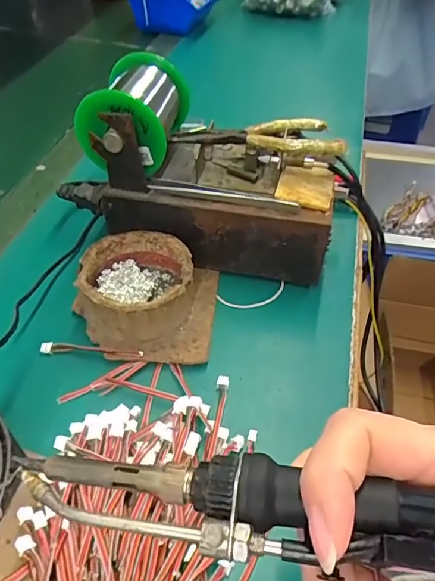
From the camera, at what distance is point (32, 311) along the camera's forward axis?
1.255 ft

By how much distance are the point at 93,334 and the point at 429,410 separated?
105.2cm

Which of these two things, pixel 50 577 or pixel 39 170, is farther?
pixel 39 170

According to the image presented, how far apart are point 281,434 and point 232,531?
18.0cm

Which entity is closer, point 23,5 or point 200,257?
point 200,257

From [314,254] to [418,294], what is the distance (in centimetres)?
79.0

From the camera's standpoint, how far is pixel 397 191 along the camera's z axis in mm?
1293

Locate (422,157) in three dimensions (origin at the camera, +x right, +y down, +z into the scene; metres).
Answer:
(0.554, -0.359, 1.253)

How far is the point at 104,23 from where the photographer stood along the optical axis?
0.947 m

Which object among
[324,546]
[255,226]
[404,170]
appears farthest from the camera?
[404,170]

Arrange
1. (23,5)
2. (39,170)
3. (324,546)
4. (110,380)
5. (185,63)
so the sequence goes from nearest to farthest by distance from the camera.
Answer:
(324,546), (110,380), (39,170), (185,63), (23,5)

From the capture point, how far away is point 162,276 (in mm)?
387

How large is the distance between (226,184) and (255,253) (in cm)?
5.9

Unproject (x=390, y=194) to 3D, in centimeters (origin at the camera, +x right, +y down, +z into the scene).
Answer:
(48.3, -26.9, 129.9)

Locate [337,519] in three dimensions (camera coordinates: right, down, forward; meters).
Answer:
(0.032, 0.060, 0.124)

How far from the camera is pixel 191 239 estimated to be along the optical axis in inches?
14.61

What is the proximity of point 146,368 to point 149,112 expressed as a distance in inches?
7.02

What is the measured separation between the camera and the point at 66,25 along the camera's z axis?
988mm

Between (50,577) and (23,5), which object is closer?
(50,577)

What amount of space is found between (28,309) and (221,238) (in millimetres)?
173

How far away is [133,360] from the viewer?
0.326 meters

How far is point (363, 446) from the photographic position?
0.136m

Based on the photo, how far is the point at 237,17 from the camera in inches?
31.14
